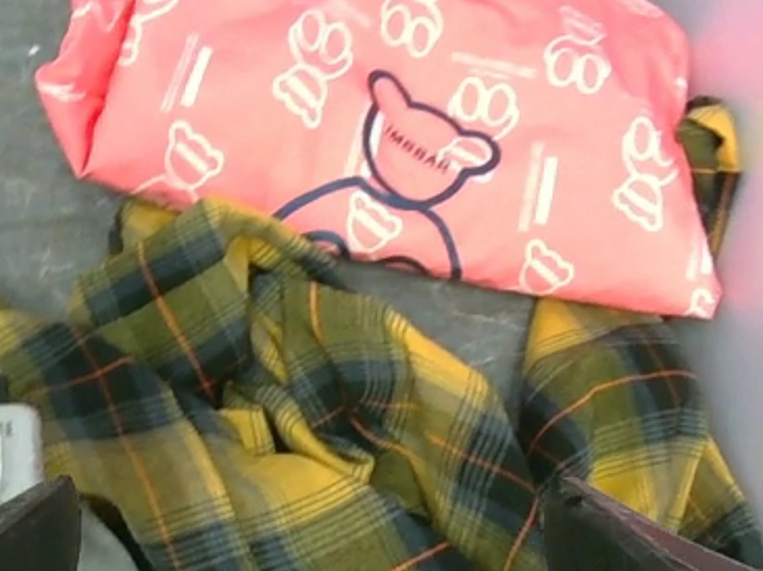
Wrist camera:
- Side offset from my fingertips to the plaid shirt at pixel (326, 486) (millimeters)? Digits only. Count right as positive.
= 6
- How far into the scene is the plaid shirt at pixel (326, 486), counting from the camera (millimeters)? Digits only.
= 373
